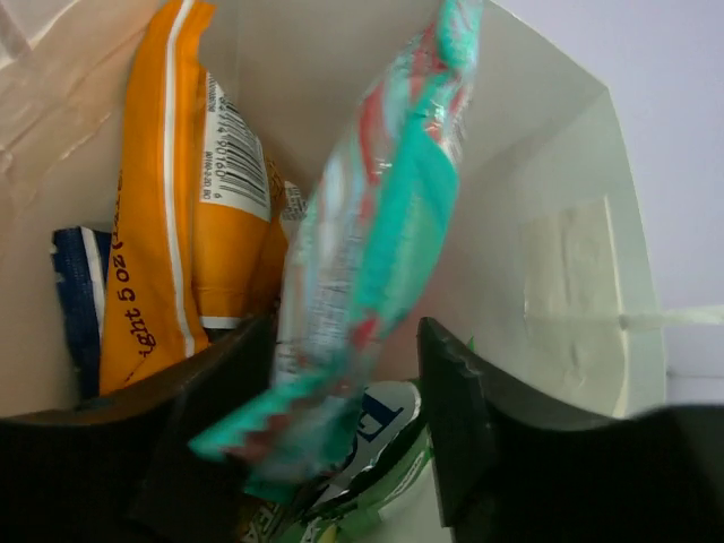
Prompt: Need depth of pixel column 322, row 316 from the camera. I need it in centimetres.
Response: In camera coordinates, pixel column 322, row 316 has a depth of 10.7 centimetres.

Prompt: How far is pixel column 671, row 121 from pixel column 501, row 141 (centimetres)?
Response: A straight line from pixel column 671, row 121 to pixel column 501, row 141 would be 20.5 centimetres long.

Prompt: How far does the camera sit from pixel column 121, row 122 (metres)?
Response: From where the picture was taken, pixel column 121, row 122 is about 0.135 metres away.

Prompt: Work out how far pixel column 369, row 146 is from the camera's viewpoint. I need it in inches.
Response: Seen from the camera, pixel column 369, row 146 lies at a depth of 4.1 inches.

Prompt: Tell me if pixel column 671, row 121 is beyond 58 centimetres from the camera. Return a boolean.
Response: False

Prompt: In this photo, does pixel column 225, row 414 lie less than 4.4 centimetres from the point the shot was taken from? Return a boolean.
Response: False

